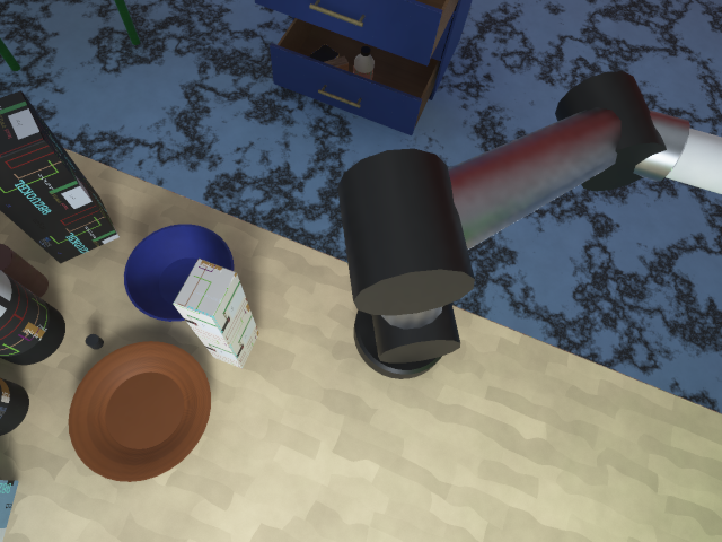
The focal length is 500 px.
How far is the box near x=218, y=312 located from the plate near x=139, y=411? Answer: Roughly 222mm.
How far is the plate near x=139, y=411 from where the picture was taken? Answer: Roughly 572mm.
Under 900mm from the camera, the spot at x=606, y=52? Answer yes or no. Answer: No.
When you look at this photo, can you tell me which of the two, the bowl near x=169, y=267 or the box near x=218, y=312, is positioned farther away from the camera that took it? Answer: The bowl.
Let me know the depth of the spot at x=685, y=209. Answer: Roughly 1598mm.
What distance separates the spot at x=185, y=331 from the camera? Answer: Roughly 618mm.
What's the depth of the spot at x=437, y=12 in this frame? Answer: Roughly 1152mm.
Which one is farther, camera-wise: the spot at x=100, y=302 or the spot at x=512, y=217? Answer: The spot at x=100, y=302.
